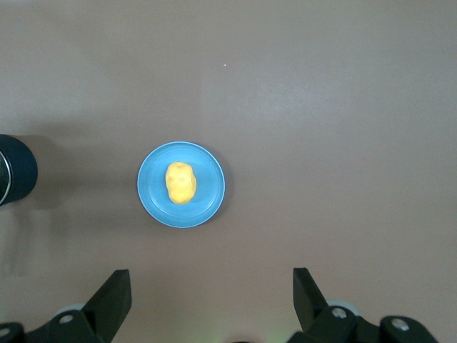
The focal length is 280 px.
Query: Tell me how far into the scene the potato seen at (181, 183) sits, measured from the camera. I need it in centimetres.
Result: In this image, the depth of the potato seen at (181, 183) is roughly 57.9 cm.
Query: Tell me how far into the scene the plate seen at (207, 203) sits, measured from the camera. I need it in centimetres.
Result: The plate seen at (207, 203) lies at roughly 63.6 cm from the camera.
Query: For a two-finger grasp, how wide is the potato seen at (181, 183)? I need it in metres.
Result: The width across the potato seen at (181, 183) works out to 0.063 m.
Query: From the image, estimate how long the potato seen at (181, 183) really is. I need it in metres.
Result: The longest measurement of the potato seen at (181, 183) is around 0.089 m.
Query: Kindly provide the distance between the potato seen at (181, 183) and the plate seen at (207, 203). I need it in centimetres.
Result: The direct distance between the potato seen at (181, 183) and the plate seen at (207, 203) works out to 8.9 cm.
